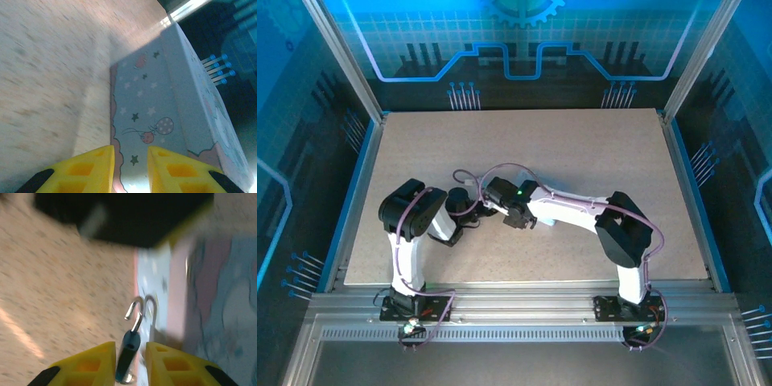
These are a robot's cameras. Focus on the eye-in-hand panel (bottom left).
How far from the camera would you say point (159, 350) is (centimeters)?
7.8 centimetres
distance camera point (50, 275)
I need it in centimeters.
12.1 centimetres
In this picture, how far from the camera is point (143, 221) (centimeters)?
6.8 centimetres
Camera-to-point (119, 323) range (centimeters)?
15.2 centimetres
Distance, point (50, 275) to point (248, 222) (centimeters)?
21.3 centimetres
Find out if point (112, 326) is farther than 10 centimetres from the camera
(yes/no)
yes
Compare point (14, 256) with point (248, 222): which one is closer to the camera?
point (14, 256)
